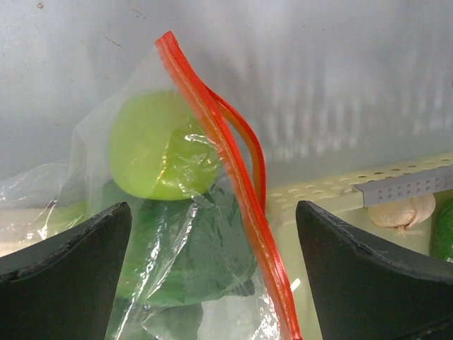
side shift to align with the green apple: 29 mm to the left
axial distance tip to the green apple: 39 mm
